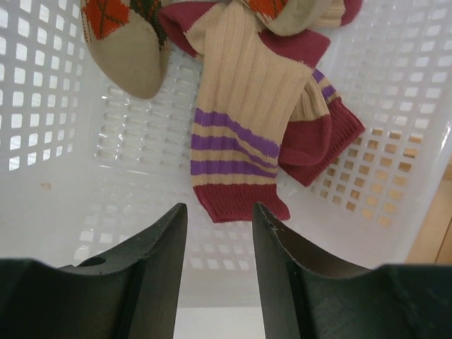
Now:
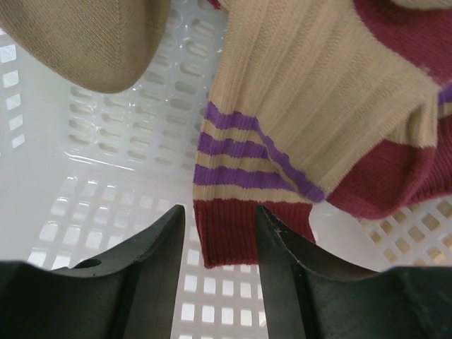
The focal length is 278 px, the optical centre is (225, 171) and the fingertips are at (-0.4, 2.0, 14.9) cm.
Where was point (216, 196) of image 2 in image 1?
[208, 181]
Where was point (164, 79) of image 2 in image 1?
[165, 101]
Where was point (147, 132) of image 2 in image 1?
[154, 141]
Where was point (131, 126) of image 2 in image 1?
[143, 137]
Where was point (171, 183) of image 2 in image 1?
[174, 179]
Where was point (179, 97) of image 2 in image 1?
[175, 113]
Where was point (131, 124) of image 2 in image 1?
[143, 136]
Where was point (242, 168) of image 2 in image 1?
[222, 159]
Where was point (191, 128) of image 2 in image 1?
[184, 135]
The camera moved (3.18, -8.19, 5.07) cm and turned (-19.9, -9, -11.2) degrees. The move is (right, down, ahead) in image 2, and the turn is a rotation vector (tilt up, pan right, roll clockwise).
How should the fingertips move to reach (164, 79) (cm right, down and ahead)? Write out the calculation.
In image 1: (165, 101)
Lens distortion: small
Corrected for the turn = (165, 101) rotated by (19.9, 9, 11.2) degrees = (231, -22)
Parallax in y = -22 - 79 = -101 px
Pixels from centre = -22 - 171 = -193 px
Depth = (focal length * move down - pixels from centre * move ahead) / parallax = (278 * (-8.19) - (-193) * 5.07) / (-101) = (-2276.82 - (-978.51)) / (-101) = -1298.31 / (-101) = 12.9 cm
Right of the camera = (x - centre x) * depth / focal length = (164 - 225) * 12.9 / 278 = -2.8 cm
Down from the camera = (y - centre y) * depth / focal length = (79 - 171) * 12.9 / 278 = -4.3 cm
Offset = (right, down, depth) - fingertips = (-2.8, -4.3, 12.9) - (-0.4, 2.0, 14.9) = (-2.4, -6.3, -2.0) cm
Between the fingers? no
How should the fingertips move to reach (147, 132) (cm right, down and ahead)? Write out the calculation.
In image 1: (154, 141)
Lens distortion: small
Corrected for the turn = (154, 141) rotated by (19.9, 9, 11.2) degrees = (212, 27)
Parallax in y = 27 - 132 = -105 px
Pixels from centre = 27 - 171 = -144 px
Depth = (focal length * move down - pixels from centre * move ahead) / parallax = (278 * (-8.19) - (-144) * 5.07) / (-105) = (-2276.82 - (-730.08)) / (-105) = -1546.74 / (-105) = 14.7 cm
Right of the camera = (x - centre x) * depth / focal length = (147 - 225) * 14.7 / 278 = -4.1 cm
Down from the camera = (y - centre y) * depth / focal length = (132 - 171) * 14.7 / 278 = -2.1 cm
Offset = (right, down, depth) - fingertips = (-4.1, -2.1, 14.7) - (-0.4, 2.0, 14.9) = (-3.7, -4.1, -0.2) cm
Between the fingers? no
